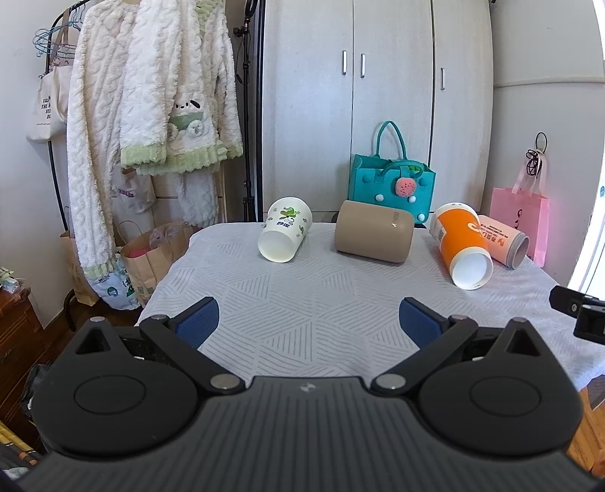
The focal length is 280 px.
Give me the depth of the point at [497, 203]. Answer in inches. 37.7
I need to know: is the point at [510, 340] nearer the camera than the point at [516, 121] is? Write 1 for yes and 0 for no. 1
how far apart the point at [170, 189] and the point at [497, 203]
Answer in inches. 55.2
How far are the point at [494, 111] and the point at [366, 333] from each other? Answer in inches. 52.4
